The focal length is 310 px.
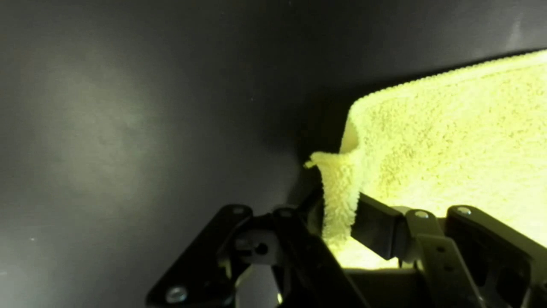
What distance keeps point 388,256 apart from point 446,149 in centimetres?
9.8

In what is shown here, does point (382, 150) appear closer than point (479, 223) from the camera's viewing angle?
No

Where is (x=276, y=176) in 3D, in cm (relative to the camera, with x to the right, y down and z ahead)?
(0.1, 1.3, 18.9)

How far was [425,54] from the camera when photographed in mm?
160

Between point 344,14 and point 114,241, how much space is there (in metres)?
0.20

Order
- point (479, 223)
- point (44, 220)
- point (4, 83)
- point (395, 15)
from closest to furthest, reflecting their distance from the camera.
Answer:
point (479, 223) < point (395, 15) < point (4, 83) < point (44, 220)

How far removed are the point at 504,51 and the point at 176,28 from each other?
0.17 metres

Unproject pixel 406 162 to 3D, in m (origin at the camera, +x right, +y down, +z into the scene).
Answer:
(0.073, 0.004, 0.176)

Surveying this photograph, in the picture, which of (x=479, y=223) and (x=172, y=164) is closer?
(x=479, y=223)

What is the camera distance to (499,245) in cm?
10.5

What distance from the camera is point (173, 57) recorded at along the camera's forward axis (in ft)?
0.55

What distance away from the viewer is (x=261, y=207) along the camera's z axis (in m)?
0.20

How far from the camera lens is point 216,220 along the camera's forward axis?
11.9 cm

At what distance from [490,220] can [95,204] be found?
0.21 metres

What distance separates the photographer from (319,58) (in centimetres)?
16.3

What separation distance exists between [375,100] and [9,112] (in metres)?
0.21

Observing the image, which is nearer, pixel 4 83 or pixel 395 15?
pixel 395 15

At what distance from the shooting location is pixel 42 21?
0.16m

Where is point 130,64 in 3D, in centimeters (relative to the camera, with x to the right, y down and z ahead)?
(-7.8, -4.9, 16.9)

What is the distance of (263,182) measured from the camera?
19.1 cm

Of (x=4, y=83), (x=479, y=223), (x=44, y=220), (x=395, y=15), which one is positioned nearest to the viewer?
(x=479, y=223)

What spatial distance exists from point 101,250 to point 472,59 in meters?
0.25

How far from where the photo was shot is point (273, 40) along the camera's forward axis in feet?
0.53
